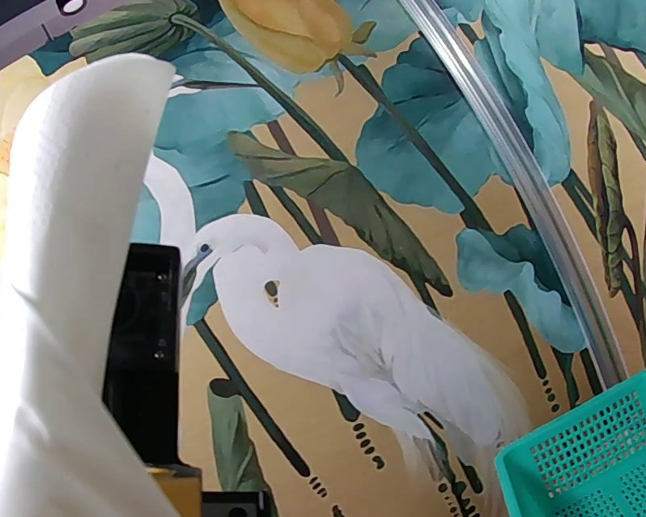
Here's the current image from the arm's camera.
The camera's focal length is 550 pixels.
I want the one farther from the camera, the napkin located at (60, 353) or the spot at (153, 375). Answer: The spot at (153, 375)
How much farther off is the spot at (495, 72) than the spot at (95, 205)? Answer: 635 mm
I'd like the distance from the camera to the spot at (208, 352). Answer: 676 mm
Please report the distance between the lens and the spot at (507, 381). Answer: 744 mm
